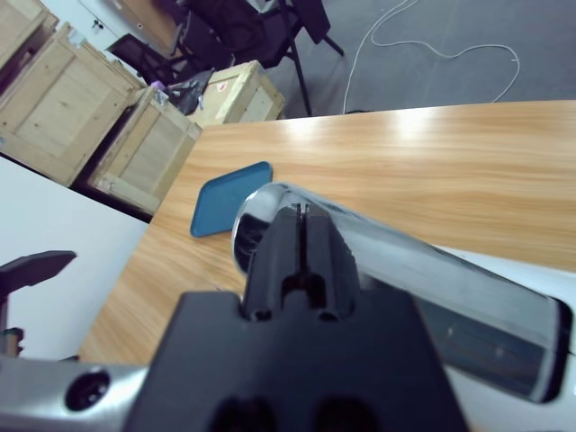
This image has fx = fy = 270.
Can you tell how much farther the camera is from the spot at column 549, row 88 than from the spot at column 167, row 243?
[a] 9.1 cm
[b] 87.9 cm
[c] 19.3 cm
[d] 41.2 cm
d
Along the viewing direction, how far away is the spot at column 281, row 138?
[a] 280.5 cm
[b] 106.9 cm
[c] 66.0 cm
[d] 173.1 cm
c
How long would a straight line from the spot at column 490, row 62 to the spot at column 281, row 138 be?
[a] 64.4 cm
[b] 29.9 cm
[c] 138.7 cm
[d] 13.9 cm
c
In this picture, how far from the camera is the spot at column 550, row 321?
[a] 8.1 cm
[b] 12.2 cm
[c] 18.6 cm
b
